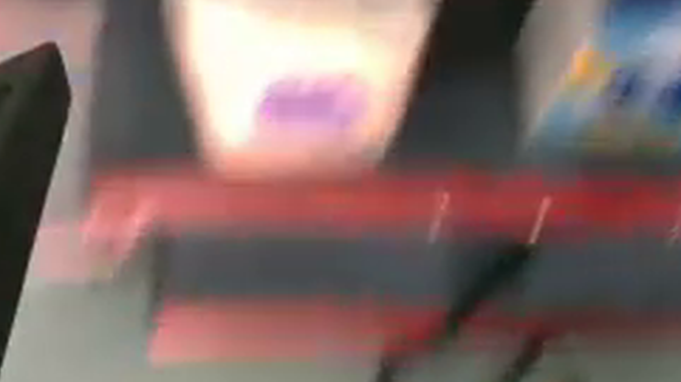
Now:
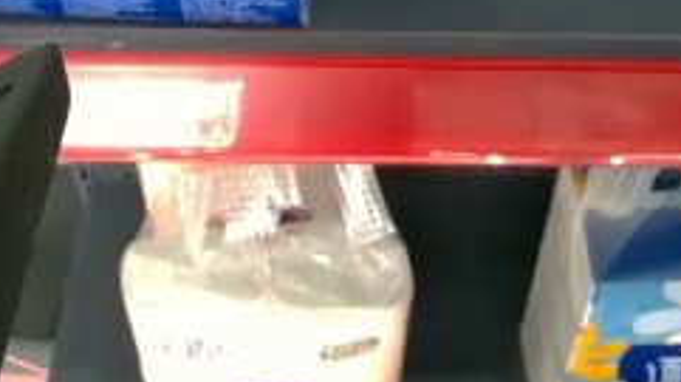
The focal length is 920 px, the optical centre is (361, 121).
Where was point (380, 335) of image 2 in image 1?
[397, 48]
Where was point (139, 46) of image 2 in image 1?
out of view
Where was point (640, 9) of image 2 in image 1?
out of view
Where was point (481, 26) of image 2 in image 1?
out of view
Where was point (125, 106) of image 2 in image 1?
out of view
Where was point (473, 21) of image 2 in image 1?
out of view
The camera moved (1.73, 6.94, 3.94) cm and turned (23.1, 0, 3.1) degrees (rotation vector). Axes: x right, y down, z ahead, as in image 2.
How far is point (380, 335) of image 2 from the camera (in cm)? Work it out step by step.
Match in image 1: (397, 48)
Lens distortion: small
Corrected for the turn = (397, 48) rotated by (-23.1, 0, -3.1) degrees = (405, 428)
Shift in y = 428 - 335 = 93 px
Pixels from centre = 428 - 121 = 307 px
Depth = (focal length * move down - pixels from centre * move ahead) / shift = (920 * 6.94 - 307 * 3.94) / 93 = (6384.8 - 1209.58) / 93 = 5175.22 / 93 = 55.6 cm
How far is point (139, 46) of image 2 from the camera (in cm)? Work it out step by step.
Match in image 1: out of view, so can't triangulate
Estimated depth ~ 32.9 cm
